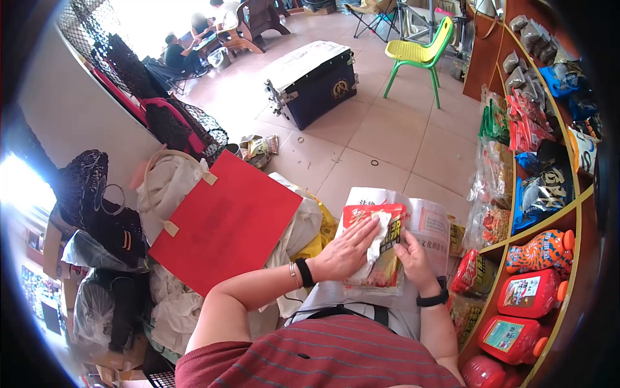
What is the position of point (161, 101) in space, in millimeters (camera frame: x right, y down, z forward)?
(-561, -329, 556)

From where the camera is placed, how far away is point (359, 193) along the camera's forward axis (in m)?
0.49

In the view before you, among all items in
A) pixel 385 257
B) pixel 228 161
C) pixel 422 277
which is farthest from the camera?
pixel 228 161

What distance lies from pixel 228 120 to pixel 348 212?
4.966 feet

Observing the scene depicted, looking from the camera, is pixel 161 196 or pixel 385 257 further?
pixel 161 196

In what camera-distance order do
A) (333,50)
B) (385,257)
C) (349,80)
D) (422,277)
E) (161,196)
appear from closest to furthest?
(422,277) → (385,257) → (161,196) → (333,50) → (349,80)

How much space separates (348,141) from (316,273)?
0.90 m

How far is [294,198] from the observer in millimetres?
724

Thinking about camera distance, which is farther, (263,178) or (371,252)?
(263,178)

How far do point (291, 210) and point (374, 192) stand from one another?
33.3cm

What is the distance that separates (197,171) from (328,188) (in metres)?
0.64

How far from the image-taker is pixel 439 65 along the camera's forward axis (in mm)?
1173

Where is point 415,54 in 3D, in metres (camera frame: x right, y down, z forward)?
(0.655, -0.806, 0.878)

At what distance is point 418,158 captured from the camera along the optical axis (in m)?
0.95

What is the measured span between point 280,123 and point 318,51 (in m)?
0.57

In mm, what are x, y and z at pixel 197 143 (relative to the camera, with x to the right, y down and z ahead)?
(-484, -192, 767)

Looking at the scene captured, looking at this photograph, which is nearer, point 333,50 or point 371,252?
point 371,252

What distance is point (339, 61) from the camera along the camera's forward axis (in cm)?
99.3

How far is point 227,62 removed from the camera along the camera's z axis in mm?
2093

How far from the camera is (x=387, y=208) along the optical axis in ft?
1.39

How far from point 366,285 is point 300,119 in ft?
3.38

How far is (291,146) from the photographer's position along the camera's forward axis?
4.007ft

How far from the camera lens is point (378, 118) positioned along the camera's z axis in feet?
3.77
